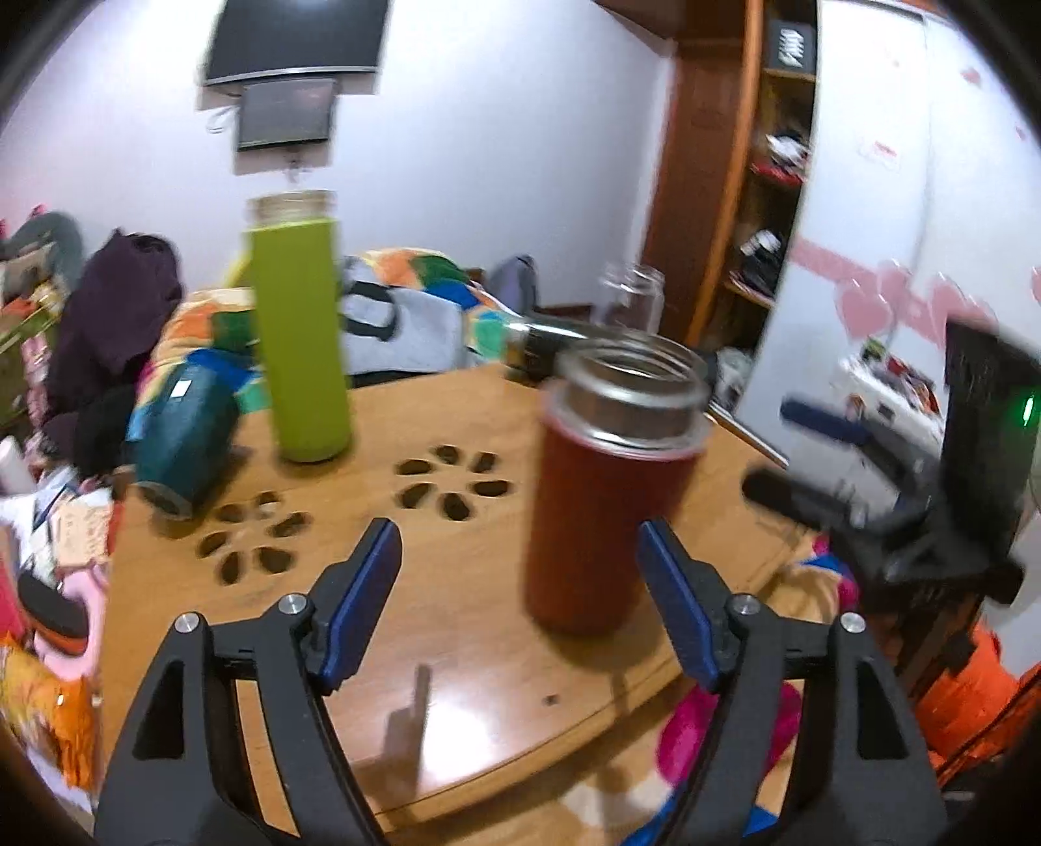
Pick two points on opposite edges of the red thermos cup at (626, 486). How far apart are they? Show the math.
True span ~ 4.9 cm
Endpoints: (538, 476), (684, 493)
Apparent span = sqrt((684 - 538)**2 + (493 - 476)**2) = 147 px
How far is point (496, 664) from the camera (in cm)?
15.2
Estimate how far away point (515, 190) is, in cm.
178.9
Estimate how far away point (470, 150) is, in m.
1.540
